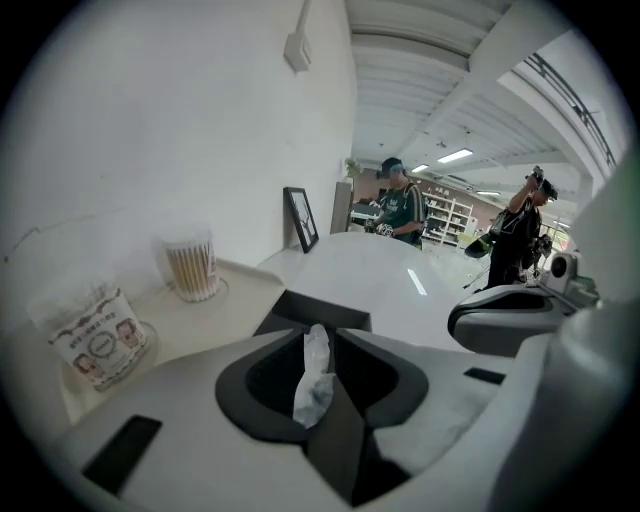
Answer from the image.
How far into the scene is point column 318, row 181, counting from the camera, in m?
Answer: Point column 318, row 181 is at a depth of 0.72 m.
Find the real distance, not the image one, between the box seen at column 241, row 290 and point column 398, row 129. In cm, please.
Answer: distance from the box seen at column 241, row 290 to point column 398, row 129 is roughly 401 cm
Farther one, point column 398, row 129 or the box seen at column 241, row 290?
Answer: Looking at point column 398, row 129 and the box seen at column 241, row 290, the one further back is point column 398, row 129.
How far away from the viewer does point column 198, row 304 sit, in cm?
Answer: The depth of point column 198, row 304 is 14 cm.
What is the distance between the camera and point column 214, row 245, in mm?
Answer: From the lens, point column 214, row 245 is about 223 mm away.
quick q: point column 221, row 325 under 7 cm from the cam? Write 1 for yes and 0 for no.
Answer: 0
